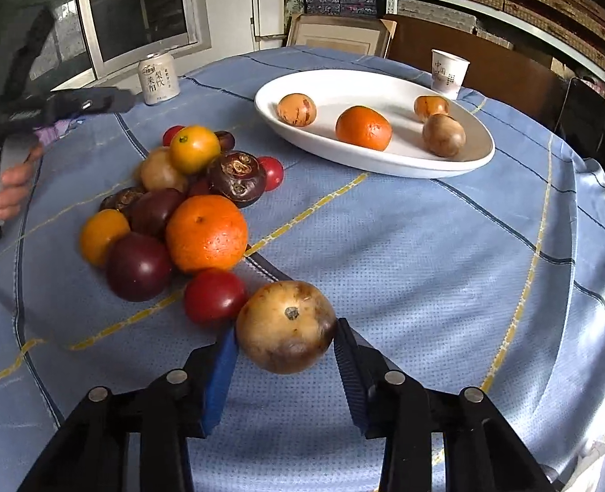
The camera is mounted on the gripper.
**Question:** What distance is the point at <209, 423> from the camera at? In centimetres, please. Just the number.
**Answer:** 6

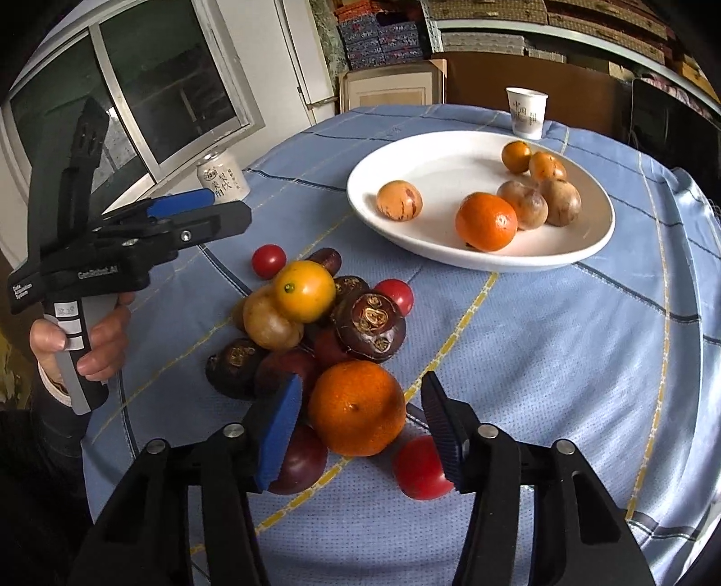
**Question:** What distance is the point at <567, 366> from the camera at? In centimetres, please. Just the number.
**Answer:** 13

